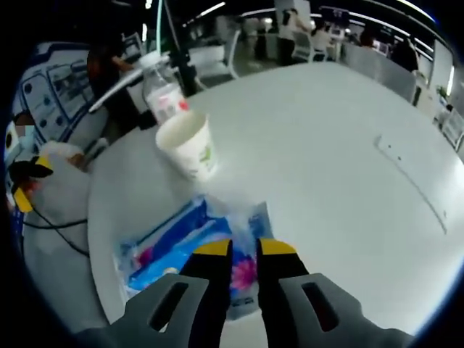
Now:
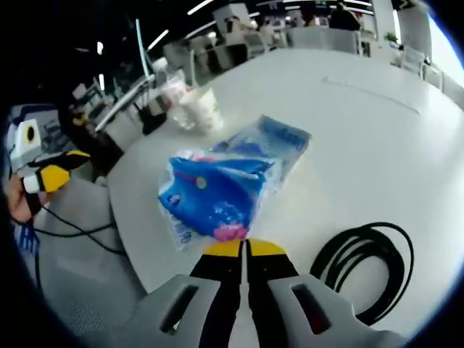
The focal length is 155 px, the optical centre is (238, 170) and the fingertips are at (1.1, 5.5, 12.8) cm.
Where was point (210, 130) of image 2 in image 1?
[195, 180]
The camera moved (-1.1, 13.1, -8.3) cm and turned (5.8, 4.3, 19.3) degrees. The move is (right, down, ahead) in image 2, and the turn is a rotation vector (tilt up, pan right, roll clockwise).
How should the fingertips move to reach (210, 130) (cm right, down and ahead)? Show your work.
Match in image 1: (195, 180)
Lens distortion: small
Corrected for the turn = (195, 180) rotated by (-5.8, -4.3, -19.3) degrees = (190, 212)
Shift in y = 212 − 130 = 82 px
Pixels from centre = 212 − 170 = 42 px
Depth = (focal length × move down − pixels from centre × move ahead) / shift = (155 × 13.1 − 42 × (-8.3)) / 82 = (2030.5 − (-348.6)) / 82 = 2379.1 / 82 = 29.0 cm
Right of the camera ≈ -5.5 cm
Down from the camera ≈ -7.7 cm
Offset = (right, down, depth) − fingertips = (-5.5, -7.7, 29.0) − (1.1, 5.5, 12.8) = (-6.6, -13.2, 16.2) cm
Between the fingers? no
